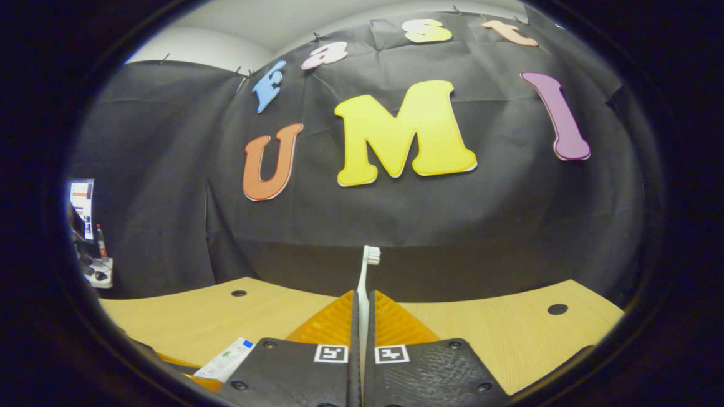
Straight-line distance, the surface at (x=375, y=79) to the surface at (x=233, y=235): 802 mm.
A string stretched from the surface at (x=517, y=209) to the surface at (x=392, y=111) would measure 395 mm.
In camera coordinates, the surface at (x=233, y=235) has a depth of 654 mm.
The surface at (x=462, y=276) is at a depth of 348 mm.
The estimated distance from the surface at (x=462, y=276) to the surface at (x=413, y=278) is 106 mm.
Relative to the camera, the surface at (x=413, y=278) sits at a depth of 388 mm.
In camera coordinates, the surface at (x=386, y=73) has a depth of 490 mm.
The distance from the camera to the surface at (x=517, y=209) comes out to 306 mm.
